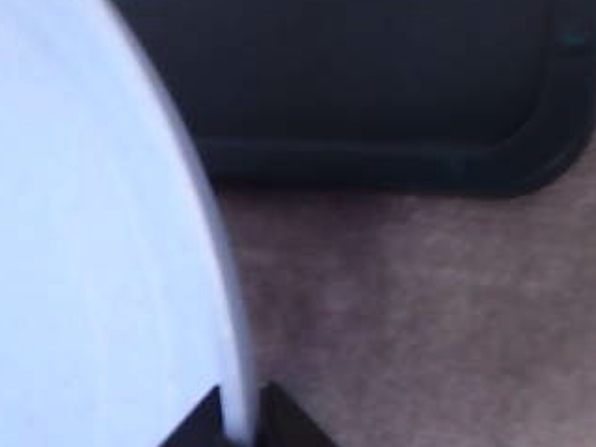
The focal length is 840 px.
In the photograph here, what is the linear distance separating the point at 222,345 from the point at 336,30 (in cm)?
15.4

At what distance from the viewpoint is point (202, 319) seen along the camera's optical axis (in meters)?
0.13

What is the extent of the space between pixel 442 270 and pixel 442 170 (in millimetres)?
26

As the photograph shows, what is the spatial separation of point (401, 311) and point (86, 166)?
10.8cm

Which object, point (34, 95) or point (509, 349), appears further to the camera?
point (509, 349)

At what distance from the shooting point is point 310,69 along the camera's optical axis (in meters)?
0.24

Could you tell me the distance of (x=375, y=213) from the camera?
9.01 inches

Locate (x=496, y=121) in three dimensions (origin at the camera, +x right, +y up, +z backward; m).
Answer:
(0.049, 0.025, -0.213)

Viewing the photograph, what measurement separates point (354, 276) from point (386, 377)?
1.09 inches

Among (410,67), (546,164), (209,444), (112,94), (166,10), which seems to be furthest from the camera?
(166,10)

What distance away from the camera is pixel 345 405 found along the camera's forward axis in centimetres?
22.2

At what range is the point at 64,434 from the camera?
149 millimetres

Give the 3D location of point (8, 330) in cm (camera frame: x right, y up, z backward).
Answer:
(-5.4, -2.0, -15.4)

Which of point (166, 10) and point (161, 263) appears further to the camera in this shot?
point (166, 10)

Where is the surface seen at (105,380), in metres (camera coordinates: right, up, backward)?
(-0.033, -0.027, -0.143)

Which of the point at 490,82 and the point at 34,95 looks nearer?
the point at 34,95

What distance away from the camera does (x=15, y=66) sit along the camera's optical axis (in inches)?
5.55

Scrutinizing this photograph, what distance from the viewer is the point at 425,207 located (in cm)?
22.3

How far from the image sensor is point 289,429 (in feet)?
0.35

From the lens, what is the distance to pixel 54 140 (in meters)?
0.14

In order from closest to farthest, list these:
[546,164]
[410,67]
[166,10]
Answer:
1. [546,164]
2. [410,67]
3. [166,10]

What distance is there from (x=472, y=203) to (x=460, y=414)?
0.05m

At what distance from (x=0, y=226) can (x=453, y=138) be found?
0.385 feet
